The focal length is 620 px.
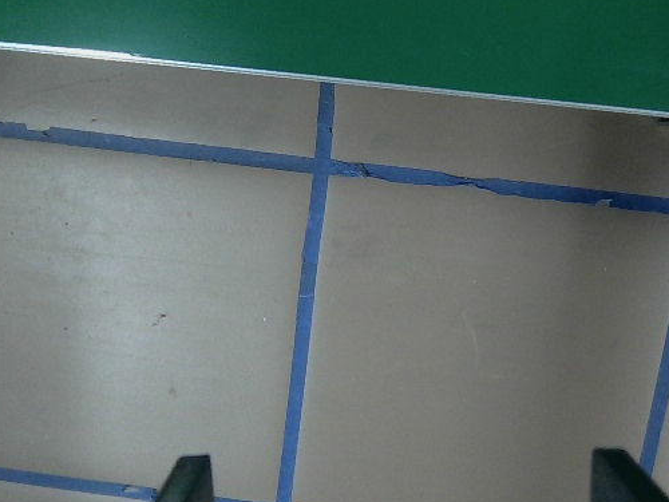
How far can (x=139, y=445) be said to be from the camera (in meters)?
0.433

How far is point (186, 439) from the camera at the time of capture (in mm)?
430

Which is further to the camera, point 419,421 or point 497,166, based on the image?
point 419,421

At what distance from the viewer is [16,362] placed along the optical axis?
0.429 metres

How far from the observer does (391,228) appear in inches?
15.57

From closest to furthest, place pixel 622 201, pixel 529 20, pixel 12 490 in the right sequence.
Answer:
pixel 529 20, pixel 622 201, pixel 12 490

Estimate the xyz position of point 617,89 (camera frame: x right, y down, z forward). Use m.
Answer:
(0.140, -0.080, 0.304)

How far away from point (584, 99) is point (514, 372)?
18.5 centimetres

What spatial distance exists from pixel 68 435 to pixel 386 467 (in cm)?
21.9

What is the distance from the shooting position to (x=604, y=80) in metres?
0.304

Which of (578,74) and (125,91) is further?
(125,91)

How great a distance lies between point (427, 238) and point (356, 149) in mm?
72

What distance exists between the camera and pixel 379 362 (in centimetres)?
41.1

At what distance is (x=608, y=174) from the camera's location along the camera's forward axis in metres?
0.380

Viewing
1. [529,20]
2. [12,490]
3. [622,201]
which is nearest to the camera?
[529,20]

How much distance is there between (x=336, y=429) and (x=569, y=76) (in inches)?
10.36

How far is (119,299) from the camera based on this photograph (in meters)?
0.416

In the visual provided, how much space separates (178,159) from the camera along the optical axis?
0.398m

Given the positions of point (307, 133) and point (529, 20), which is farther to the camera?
point (307, 133)

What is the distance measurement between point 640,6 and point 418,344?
0.232 m

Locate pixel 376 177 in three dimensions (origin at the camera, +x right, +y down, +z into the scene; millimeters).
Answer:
(27, -46, 390)

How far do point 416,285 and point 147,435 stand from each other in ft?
0.691

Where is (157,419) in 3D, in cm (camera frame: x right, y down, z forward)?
(-12.0, 11.5, 42.9)
